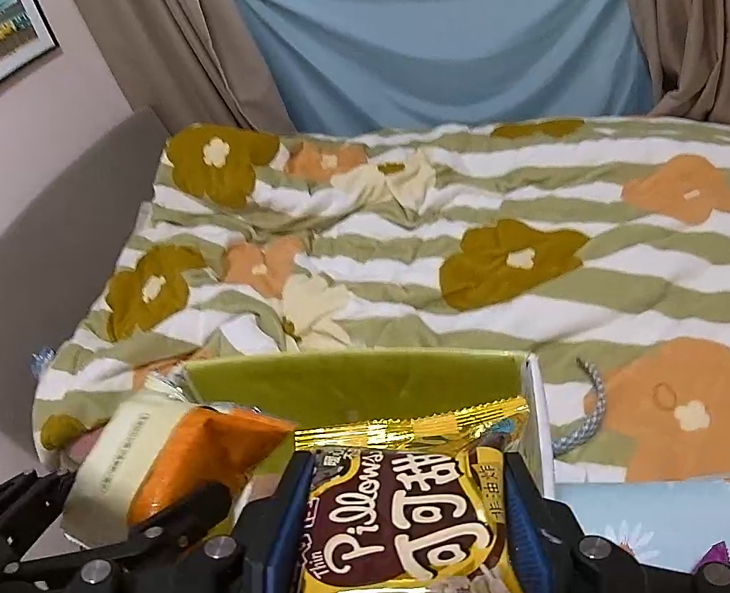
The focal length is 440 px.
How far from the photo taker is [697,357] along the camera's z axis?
17.78 inches

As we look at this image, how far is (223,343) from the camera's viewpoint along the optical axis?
65.6 centimetres

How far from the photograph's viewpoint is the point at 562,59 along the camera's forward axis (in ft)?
3.574

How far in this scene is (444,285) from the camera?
69.9cm

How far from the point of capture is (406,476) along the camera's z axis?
104 mm

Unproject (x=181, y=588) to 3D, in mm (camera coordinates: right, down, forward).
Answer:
(-34, 49, 58)

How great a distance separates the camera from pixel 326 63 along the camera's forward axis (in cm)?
128.3

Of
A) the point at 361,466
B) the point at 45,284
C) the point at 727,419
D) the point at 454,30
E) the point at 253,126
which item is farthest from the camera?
the point at 253,126

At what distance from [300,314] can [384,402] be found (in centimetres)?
52.1

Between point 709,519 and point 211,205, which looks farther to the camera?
point 211,205

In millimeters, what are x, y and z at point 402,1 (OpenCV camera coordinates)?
(88, -905, 1091)

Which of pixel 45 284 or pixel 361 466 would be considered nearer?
pixel 361 466

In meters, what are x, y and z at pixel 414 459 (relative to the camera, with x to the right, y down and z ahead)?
(0.013, 0.044, 0.110)

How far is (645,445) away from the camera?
40.0 centimetres

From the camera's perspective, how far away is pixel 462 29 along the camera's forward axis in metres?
1.115

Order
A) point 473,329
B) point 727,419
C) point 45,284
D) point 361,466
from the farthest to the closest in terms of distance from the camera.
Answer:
point 45,284 → point 473,329 → point 727,419 → point 361,466

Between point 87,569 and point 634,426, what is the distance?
530 mm

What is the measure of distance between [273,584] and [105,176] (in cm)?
140.3

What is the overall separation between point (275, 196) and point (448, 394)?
834mm

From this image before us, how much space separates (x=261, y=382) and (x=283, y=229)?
758 millimetres

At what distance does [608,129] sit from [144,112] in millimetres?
1441

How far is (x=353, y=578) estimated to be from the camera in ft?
0.253
